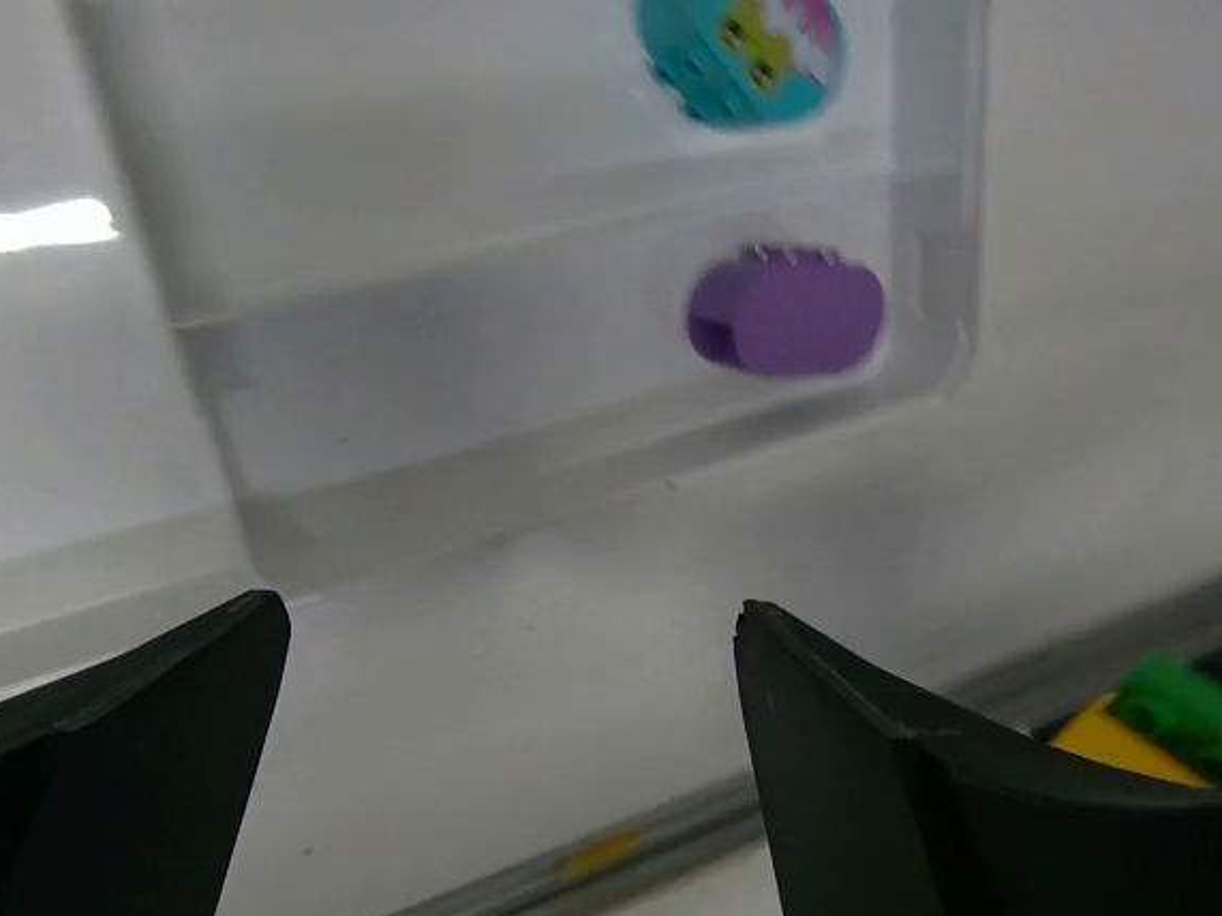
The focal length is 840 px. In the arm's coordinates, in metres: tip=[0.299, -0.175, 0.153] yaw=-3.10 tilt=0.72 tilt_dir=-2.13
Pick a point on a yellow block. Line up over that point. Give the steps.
Yellow block: at (1139, 754)
Where the gripper would land: (330, 453)
Error right in the picture ≈ 0.164 m
Error up in the picture ≈ -0.060 m
Picture right, in the arm's axes = (cos(yaw), sin(yaw)) = (cos(-3.10), sin(-3.10)) = (-0.999, -0.042)
Picture up, in the arm's axes = (-sin(yaw), cos(yaw)) = (0.042, -0.999)
Move = error right × picture right + error up × picture up = 0.164 × (-0.999, -0.042) + (-0.060) × (0.042, -0.999) = (-0.166, 0.053) m
Goal = tip + move = (0.299, -0.175) + (-0.166, 0.053) = (0.133, -0.122) m
Length of the move = √((-0.166)² + 0.053²) = 0.174 m
Lined up before moving (within 0.02 m)? 0.174 ≥ 0.02, so no
